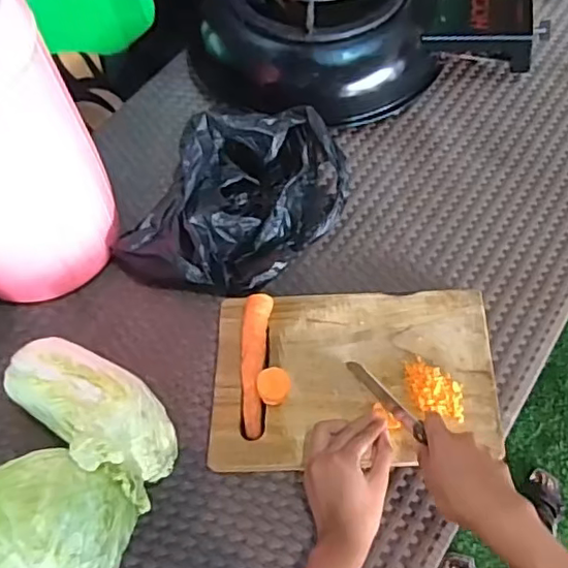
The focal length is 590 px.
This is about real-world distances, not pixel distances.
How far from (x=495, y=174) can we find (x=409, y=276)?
20.9 cm

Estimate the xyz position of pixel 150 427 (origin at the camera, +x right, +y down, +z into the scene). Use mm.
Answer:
(-123, 141, 574)

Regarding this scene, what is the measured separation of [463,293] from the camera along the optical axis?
0.671m

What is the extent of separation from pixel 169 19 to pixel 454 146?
0.471m

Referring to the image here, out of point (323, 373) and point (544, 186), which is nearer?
point (323, 373)

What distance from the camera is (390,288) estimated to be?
2.320 feet

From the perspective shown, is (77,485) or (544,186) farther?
(544,186)

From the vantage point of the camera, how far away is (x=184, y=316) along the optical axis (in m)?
0.722

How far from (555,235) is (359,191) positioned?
0.258 metres

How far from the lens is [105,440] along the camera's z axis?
551 mm

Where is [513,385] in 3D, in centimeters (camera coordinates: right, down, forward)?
(25.5, 11.5, 61.7)

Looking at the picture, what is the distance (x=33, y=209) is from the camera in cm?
63.5

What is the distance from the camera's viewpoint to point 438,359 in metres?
0.626

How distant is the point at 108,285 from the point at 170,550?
336 mm

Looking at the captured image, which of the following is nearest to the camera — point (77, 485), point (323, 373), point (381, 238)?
point (77, 485)

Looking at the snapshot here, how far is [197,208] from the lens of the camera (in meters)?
0.717

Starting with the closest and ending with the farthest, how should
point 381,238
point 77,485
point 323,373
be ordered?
point 77,485
point 323,373
point 381,238

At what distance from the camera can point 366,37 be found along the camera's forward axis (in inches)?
32.00

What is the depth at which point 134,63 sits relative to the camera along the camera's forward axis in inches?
37.74

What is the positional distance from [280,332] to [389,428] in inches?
6.62

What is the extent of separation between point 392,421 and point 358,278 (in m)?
0.203

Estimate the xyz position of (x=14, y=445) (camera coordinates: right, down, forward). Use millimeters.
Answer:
(-282, 179, 663)
